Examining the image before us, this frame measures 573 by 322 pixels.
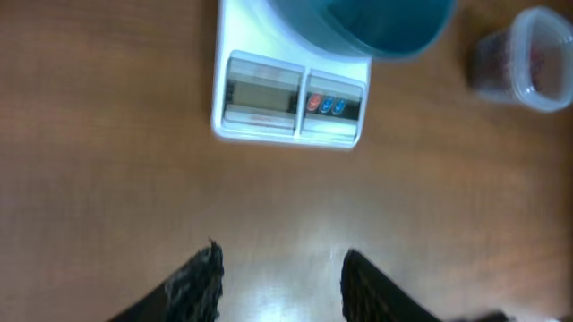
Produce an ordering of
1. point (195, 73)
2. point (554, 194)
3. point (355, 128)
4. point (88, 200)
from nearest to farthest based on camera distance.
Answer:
1. point (88, 200)
2. point (195, 73)
3. point (355, 128)
4. point (554, 194)

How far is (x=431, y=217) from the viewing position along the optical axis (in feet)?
1.282

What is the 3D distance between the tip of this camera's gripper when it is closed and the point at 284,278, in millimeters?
203

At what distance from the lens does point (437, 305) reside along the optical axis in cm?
40.6

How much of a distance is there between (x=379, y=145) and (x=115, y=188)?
26.7 cm

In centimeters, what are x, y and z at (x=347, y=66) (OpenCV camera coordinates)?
(5.9, -9.2, 28.1)

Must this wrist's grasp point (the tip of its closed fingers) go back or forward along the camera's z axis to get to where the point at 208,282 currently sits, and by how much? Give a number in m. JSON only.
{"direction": "back", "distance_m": 0.020}

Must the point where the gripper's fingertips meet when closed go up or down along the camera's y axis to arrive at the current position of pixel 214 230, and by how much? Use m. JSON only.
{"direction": "down", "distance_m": 0.025}

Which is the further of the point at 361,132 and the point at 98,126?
the point at 361,132

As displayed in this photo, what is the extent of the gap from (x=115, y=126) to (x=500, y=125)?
1.783 ft

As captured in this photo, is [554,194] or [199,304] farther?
[554,194]

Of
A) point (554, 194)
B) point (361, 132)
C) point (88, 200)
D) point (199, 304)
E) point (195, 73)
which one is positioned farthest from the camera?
point (554, 194)

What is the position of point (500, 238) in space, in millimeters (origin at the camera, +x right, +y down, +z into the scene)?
(361, 130, 486)

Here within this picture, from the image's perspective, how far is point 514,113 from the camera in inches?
19.51

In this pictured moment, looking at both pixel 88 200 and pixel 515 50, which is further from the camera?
pixel 515 50

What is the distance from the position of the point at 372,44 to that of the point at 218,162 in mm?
169

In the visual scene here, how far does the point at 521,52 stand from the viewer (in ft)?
1.147

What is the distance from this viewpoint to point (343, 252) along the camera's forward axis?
0.317 meters

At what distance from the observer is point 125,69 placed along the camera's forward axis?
0.211m

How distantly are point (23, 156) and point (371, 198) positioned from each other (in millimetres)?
308

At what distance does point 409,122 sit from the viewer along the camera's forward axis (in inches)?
14.29

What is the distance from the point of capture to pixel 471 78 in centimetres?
41.8

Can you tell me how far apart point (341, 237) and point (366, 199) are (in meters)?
0.052

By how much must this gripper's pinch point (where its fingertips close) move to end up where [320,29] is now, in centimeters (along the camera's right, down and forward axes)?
(2.1, -11.6, 8.4)

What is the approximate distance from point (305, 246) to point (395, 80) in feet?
0.724

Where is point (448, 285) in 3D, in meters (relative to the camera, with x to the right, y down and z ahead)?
(0.232, 0.179, 0.416)

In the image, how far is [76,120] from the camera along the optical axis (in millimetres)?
197
